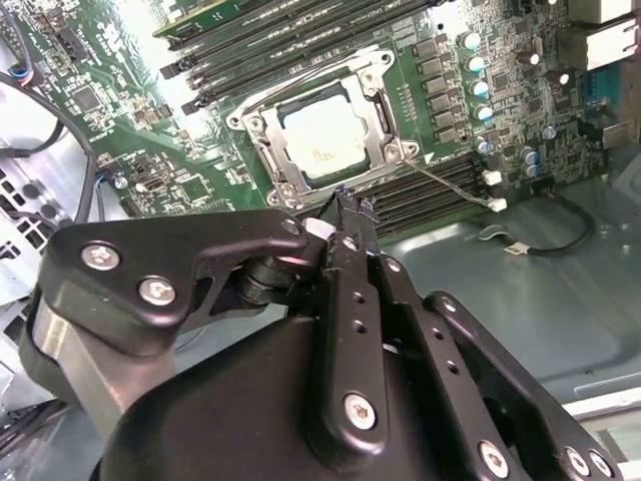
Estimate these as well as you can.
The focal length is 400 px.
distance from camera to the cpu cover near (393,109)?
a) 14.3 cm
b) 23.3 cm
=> b)
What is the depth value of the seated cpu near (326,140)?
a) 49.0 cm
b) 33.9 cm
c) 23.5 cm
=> c)
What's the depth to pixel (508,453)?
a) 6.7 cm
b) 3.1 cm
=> a)
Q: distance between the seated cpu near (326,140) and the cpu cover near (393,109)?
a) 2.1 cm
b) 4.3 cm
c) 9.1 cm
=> b)
